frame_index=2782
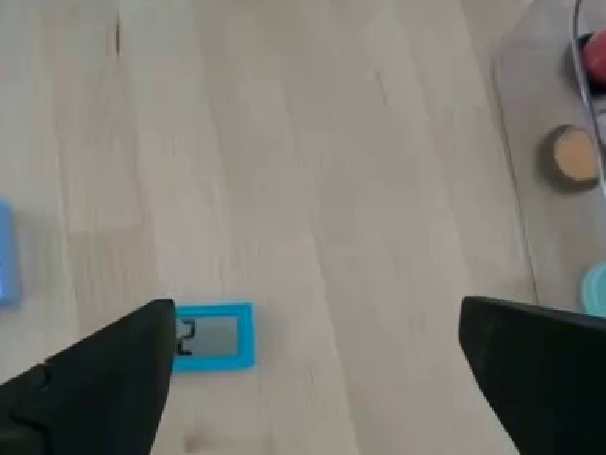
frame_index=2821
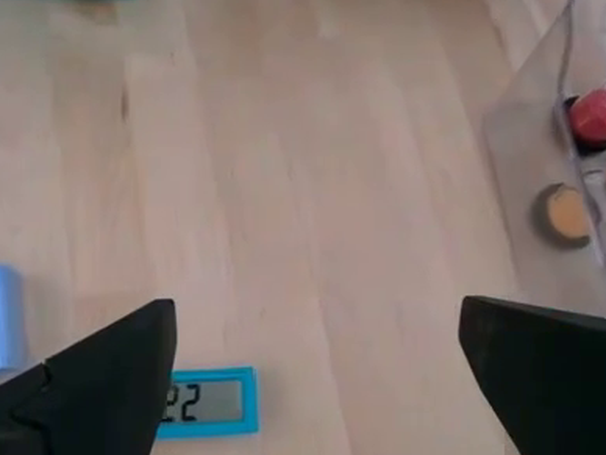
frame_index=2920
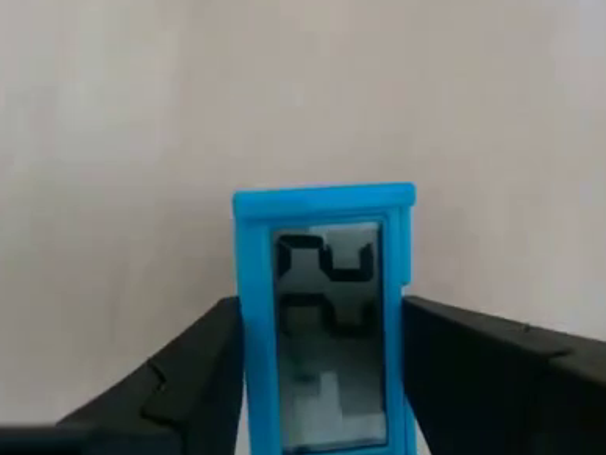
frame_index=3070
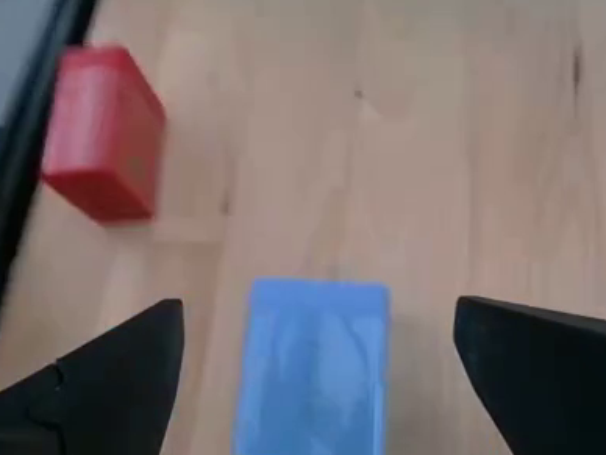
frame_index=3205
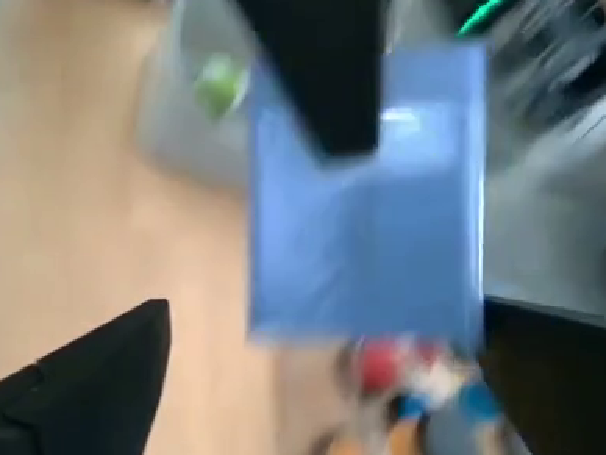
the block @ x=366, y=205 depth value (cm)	10.0
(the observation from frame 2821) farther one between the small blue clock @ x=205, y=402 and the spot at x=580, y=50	spot at x=580, y=50
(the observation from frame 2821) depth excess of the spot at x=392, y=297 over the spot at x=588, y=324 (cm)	24.1
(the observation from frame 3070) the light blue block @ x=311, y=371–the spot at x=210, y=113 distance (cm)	13.1
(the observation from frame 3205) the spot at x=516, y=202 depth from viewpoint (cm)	275.8
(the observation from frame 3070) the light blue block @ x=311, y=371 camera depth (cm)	15.0
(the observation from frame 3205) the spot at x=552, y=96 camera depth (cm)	330.0
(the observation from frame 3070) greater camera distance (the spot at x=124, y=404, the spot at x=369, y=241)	spot at x=369, y=241
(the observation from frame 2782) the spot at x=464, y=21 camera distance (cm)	36.5
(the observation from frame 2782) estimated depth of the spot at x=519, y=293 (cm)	32.4
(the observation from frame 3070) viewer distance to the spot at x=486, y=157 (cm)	20.1
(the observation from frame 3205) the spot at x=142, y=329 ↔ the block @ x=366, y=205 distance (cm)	4.8
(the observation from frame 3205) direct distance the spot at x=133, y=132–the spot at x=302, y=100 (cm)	30.0
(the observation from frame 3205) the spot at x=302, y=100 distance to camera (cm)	9.8
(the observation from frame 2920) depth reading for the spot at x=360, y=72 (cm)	14.5
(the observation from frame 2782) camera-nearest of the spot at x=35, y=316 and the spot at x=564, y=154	spot at x=35, y=316
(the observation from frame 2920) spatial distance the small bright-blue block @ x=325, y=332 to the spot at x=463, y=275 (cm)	7.1
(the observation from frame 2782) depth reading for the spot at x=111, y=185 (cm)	29.5
